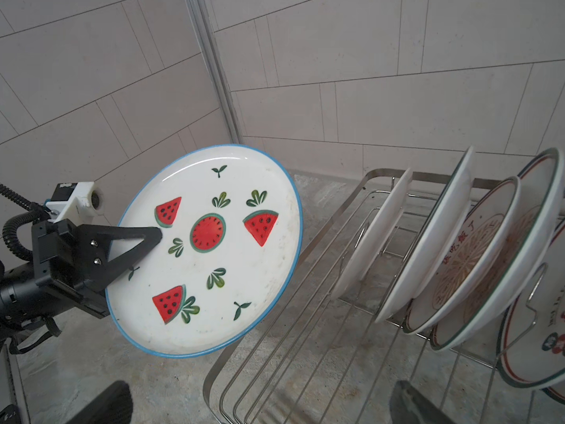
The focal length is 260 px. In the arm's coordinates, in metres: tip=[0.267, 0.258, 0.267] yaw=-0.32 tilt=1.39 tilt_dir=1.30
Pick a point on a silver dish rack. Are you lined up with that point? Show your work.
Silver dish rack: pixel (297, 388)
Where the gripper would land if it went straight down: below the image
Error right in the image ≈ -0.009 m
Error up in the image ≈ 0.119 m
Image right, in the arm's axes = (cos(yaw), sin(yaw)) = (cos(-0.32), sin(-0.32)) = (0.949, -0.315)
Image up, in the arm's axes = (-sin(yaw), cos(yaw)) = (0.315, 0.949)
Move = error right · image right + error up · image up = -0.009 · (0.949, -0.315) + 0.119 · (0.315, 0.949) = (0.029, 0.116) m
Goal = tip + move = (0.267, 0.258) + (0.029, 0.116) = (0.296, 0.374) m
Distance to move = √(0.029² + 0.116²) = 0.120 m
Lined up (within 0.02 m)? 0.120 ≥ 0.02, so no
